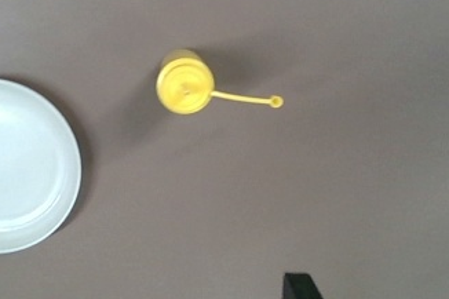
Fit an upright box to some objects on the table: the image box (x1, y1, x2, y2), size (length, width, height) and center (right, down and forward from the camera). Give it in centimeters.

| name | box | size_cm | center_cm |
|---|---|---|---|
| yellow squeeze bottle | [157, 50, 284, 114] | [13.7, 4.7, 14.9] | [0.4, -6.3, 51.6] |

